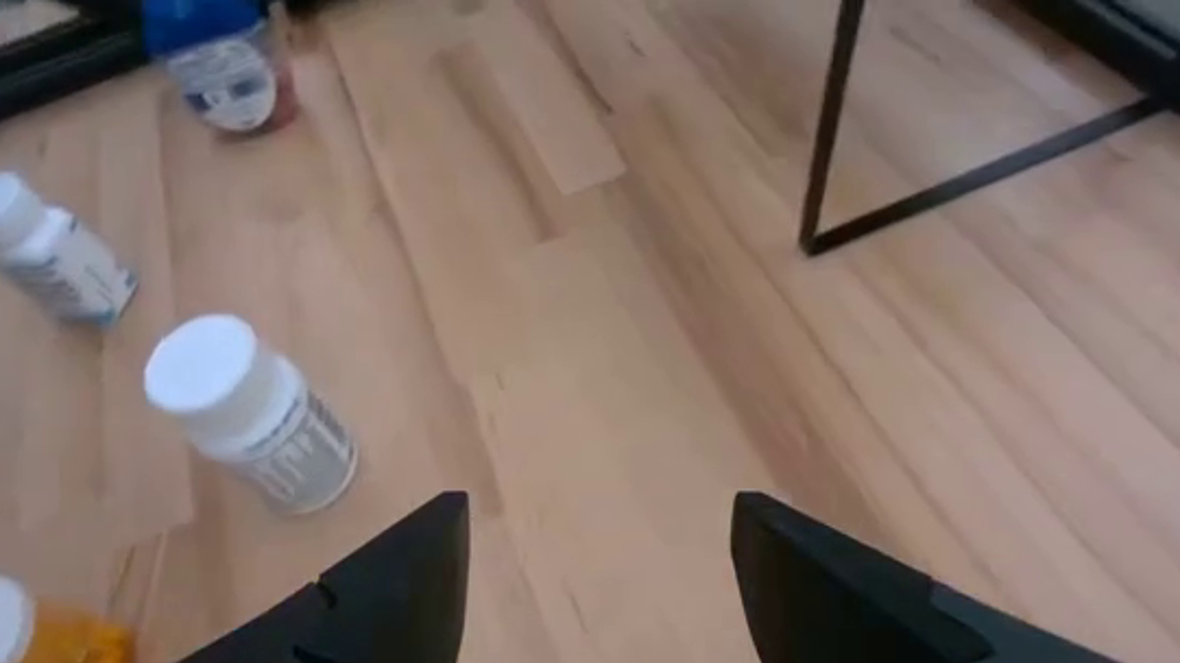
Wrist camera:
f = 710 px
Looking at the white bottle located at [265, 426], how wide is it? 1.8 in
